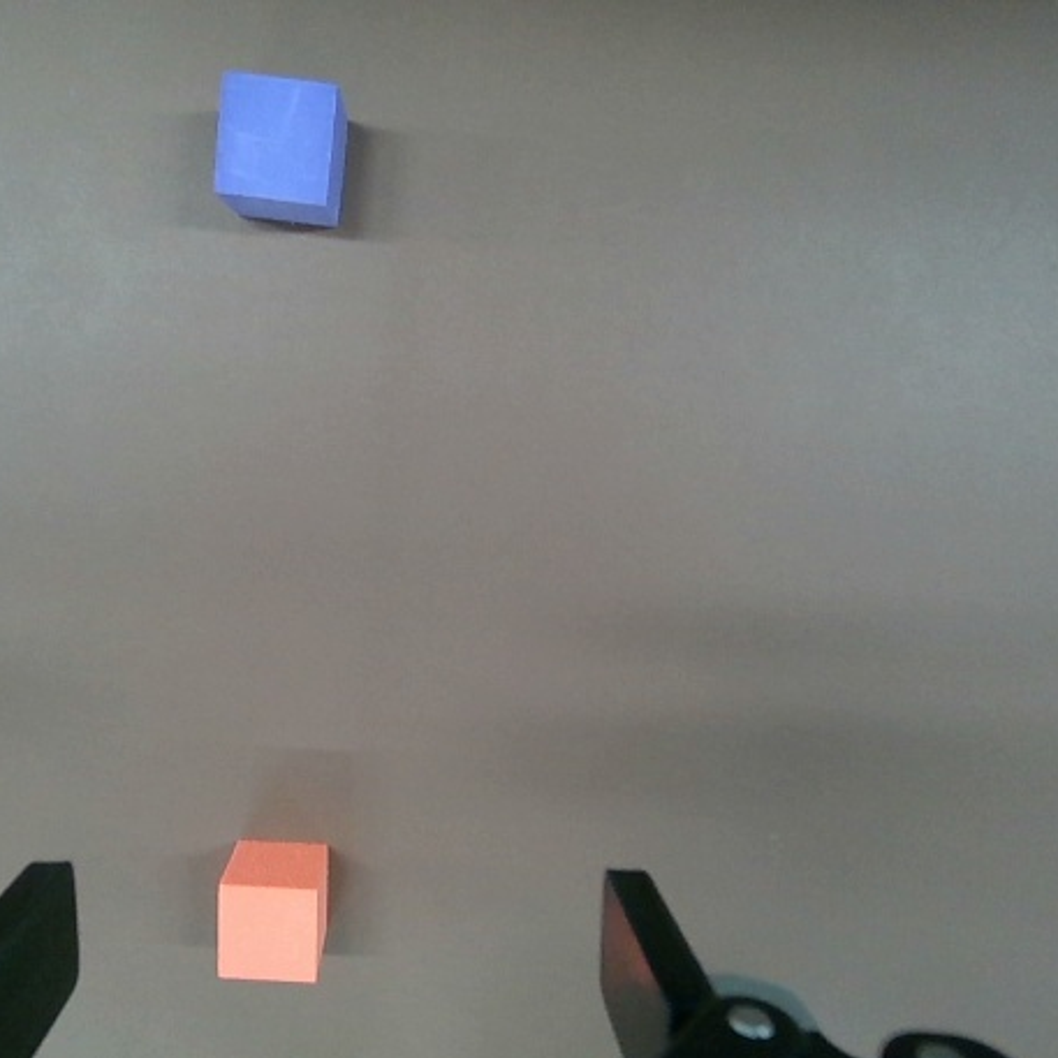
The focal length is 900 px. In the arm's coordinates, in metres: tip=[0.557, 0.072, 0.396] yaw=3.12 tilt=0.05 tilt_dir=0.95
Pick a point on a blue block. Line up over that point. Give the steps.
Blue block: pixel (285, 126)
Where the gripper would land: (399, 558)
Gap right in the picture: about -0.053 m
Gap up in the picture: about 0.232 m
Picture right, in the arm's axes = (cos(yaw), sin(yaw)) = (cos(3.12), sin(3.12)) = (-1.000, 0.022)
Picture up, in the arm's axes = (-sin(yaw), cos(yaw)) = (-0.022, -1.000)
Move = gap right * picture right + gap up * picture up = -0.053 * (-1.000, 0.022) + 0.232 * (-0.022, -1.000) = (0.048, -0.233) m
Target = tip + move = (0.557, 0.072) + (0.048, -0.233) = (0.605, -0.161) m
Distance to move = sqrt(0.048^2 + (-0.233)^2) = 0.238 m
Lined up before the move (within 0.02 m)? 0.238 >= 0.02, so no
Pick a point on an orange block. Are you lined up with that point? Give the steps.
Orange block: pixel (274, 885)
Where the gripper would land: (399, 558)
Gap right in the picture: about -0.075 m
Gap up in the picture: about -0.189 m
Picture right, in the arm's axes = (cos(yaw), sin(yaw)) = (cos(3.12), sin(3.12)) = (-1.000, 0.022)
Picture up, in the arm's axes = (-sin(yaw), cos(yaw)) = (-0.022, -1.000)
Move = gap right * picture right + gap up * picture up = -0.075 * (-1.000, 0.022) + (-0.189) * (-0.022, -1.000) = (0.079, 0.187) m
Target = tip + move = (0.557, 0.072) + (0.079, 0.187) = (0.636, 0.259) m
Distance to move = sqrt(0.079^2 + 0.187^2) = 0.203 m
Lined up (within 0.02 m)? 0.203 >= 0.02, so no
